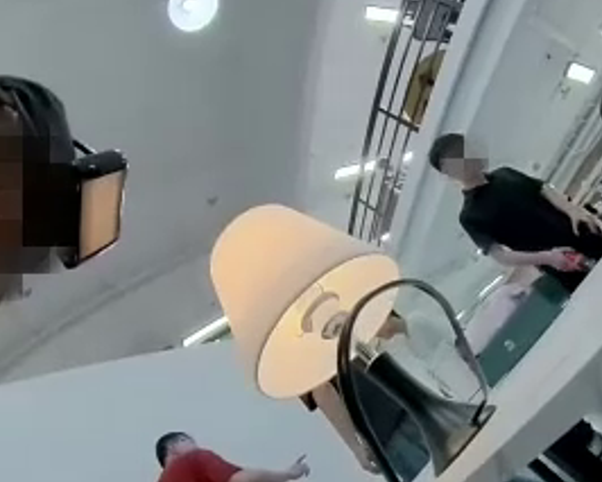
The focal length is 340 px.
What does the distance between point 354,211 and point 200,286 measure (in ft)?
9.155

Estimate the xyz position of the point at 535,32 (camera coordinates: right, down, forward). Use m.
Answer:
(1.827, -2.061, 2.585)

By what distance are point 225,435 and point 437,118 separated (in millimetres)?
3183

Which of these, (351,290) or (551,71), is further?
(551,71)

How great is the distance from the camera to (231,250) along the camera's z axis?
414 millimetres

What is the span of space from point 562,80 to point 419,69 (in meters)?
1.656

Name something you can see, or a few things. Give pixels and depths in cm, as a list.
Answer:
- table (585, 369): 8.3 cm

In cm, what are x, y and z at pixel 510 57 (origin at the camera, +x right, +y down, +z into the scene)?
(162.8, -175.7, 266.3)

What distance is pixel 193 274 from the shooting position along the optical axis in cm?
579.8

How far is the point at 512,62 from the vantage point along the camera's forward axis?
2.720 metres

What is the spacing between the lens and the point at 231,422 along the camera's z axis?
2.240 m

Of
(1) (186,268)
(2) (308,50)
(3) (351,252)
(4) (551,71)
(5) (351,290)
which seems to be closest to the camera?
(3) (351,252)

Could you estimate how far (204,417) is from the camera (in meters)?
2.249

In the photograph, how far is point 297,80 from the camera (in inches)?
188.52

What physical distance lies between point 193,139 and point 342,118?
2039mm

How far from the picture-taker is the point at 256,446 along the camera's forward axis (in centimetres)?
211.0

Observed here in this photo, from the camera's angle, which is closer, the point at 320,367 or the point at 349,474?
the point at 320,367

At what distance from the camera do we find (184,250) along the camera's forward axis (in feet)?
18.955
